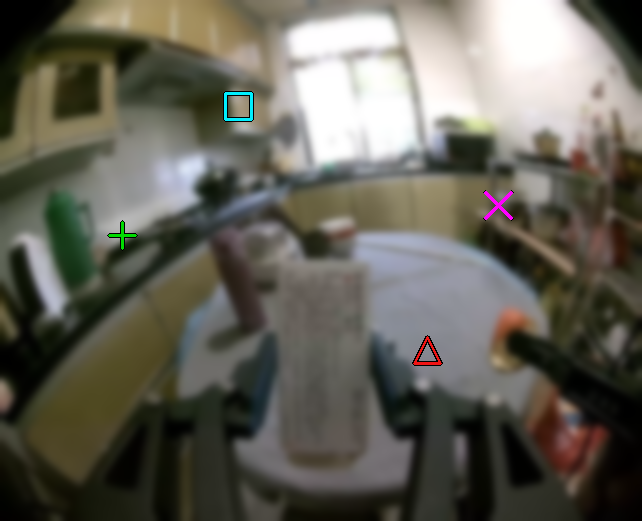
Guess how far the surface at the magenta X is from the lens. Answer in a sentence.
The photo places the surface at the magenta X at a depth of 916 millimeters.
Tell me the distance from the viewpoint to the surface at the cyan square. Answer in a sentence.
The surface at the cyan square has a depth from the camera of 1390 millimeters.
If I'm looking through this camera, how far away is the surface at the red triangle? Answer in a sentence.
From the look of it, the surface at the red triangle is 385 millimeters from the camera.
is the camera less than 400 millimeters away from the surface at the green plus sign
no
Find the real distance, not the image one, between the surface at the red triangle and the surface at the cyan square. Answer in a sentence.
The distance separating the surface at the red triangle and the surface at the cyan square is roughly 1846 millimeters.
